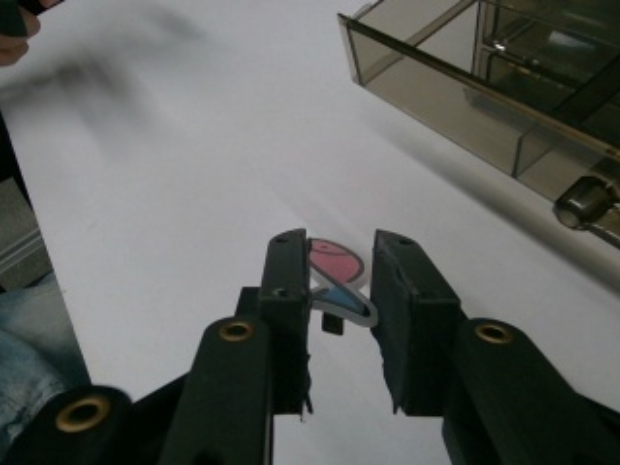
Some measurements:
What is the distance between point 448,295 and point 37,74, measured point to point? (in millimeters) 474 mm
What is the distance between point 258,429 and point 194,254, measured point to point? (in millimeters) 190 mm
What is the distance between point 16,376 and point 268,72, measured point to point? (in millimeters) 287 mm
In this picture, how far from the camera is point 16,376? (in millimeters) 293 mm
